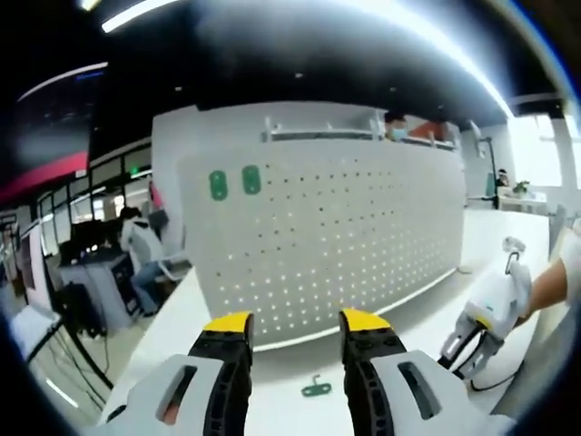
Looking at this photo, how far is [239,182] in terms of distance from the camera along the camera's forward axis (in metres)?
0.276

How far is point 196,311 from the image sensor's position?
1.536ft

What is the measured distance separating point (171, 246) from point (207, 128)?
5.916 feet

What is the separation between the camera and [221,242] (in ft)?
0.919

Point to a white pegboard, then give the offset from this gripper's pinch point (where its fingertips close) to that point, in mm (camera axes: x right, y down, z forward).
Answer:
[345, 237], offset (94, -23, 204)

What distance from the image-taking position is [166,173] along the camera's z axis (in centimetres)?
220.6

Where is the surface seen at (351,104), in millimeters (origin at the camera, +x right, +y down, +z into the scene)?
(1034, -2071, 2852)

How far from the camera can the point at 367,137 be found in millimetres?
2567

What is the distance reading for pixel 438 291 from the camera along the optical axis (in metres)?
0.386

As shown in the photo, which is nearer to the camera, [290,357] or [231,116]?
[290,357]

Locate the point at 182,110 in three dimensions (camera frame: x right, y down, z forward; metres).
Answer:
(-1.630, -1.647, 2.154)

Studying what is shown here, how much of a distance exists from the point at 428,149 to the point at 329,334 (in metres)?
0.484

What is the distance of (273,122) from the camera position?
264.6 centimetres

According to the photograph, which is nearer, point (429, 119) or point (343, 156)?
point (343, 156)

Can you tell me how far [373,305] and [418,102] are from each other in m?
3.923

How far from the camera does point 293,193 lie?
298 mm

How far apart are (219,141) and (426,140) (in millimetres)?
3543

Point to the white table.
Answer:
[272,400]

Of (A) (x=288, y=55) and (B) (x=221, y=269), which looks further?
(A) (x=288, y=55)
